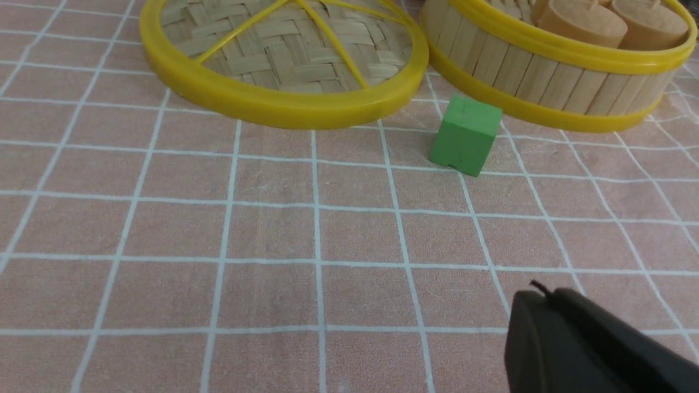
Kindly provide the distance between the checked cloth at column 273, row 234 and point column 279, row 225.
0.007 metres
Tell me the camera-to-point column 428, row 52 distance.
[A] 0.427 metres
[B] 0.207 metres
A
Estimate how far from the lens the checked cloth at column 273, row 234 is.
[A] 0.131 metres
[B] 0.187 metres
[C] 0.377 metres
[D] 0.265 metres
D
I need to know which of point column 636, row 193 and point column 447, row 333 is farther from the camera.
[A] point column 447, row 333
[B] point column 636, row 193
B
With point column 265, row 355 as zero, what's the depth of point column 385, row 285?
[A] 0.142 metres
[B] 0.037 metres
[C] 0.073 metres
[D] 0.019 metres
B
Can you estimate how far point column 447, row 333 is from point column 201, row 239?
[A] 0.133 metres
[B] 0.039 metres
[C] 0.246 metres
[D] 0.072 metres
A
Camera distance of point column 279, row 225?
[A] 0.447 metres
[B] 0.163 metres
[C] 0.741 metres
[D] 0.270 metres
D
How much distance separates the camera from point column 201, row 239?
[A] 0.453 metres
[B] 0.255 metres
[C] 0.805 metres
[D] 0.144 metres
B
